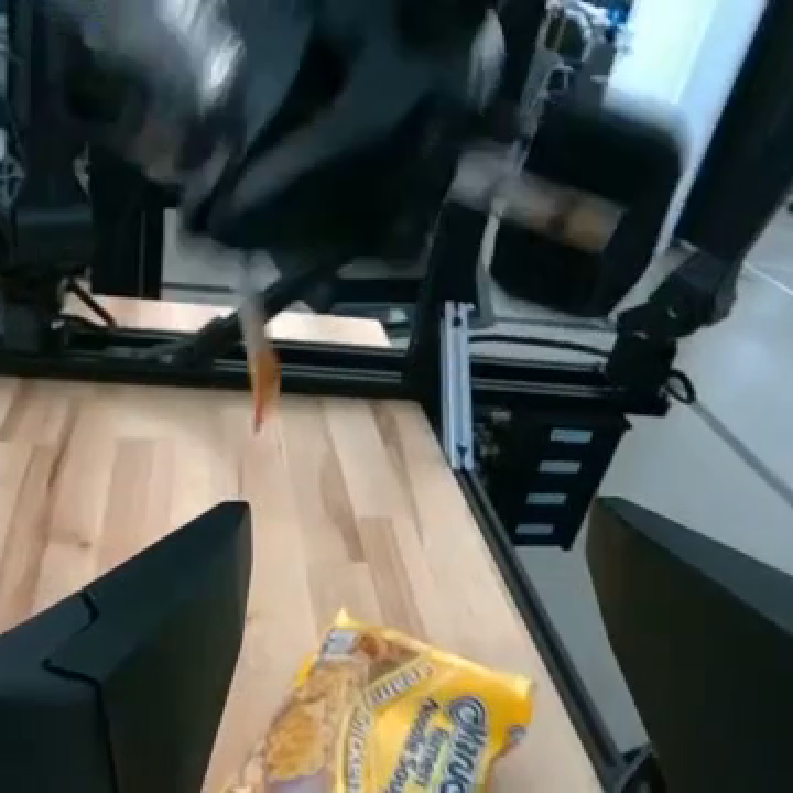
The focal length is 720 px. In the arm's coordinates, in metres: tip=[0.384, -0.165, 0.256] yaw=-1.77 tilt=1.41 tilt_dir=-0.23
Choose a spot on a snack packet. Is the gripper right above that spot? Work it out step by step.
Snack packet: pixel (399, 719)
Going straight down, the gripper lands: below the image
Gap right in the image ≈ 0.053 m
Gap up in the image ≈ 0.139 m
Image right, in the arm's axes = (cos(yaw), sin(yaw)) = (cos(-1.77), sin(-1.77)) = (-0.198, -0.980)
Image up, in the arm's axes = (-sin(yaw), cos(yaw)) = (0.980, -0.198)
Move = gap right · image right + gap up · image up = 0.053 · (-0.198, -0.980) + 0.139 · (0.980, -0.198) = (0.126, -0.079) m
Target = tip + move = (0.384, -0.165) + (0.126, -0.079) = (0.510, -0.244) m
Length of the move = √(0.126² + (-0.079)²) = 0.149 m
Lined up (within 0.02 m)? 0.149 ≥ 0.02, so no
